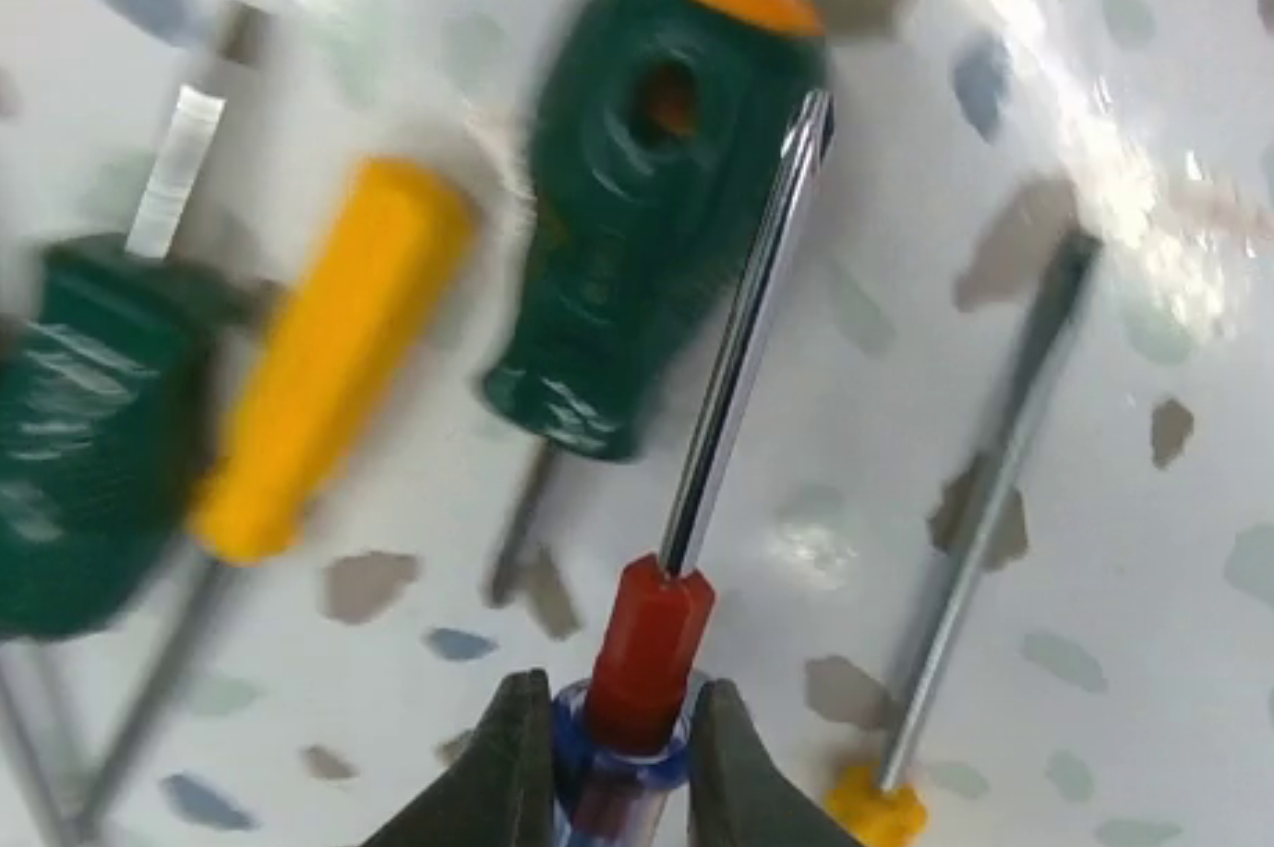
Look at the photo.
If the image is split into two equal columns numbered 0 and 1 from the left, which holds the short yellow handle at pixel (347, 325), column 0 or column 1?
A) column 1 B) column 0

B

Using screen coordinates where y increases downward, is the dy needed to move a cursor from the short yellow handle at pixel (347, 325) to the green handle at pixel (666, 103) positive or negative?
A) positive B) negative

B

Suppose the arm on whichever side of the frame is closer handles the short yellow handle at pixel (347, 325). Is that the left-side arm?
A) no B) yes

B

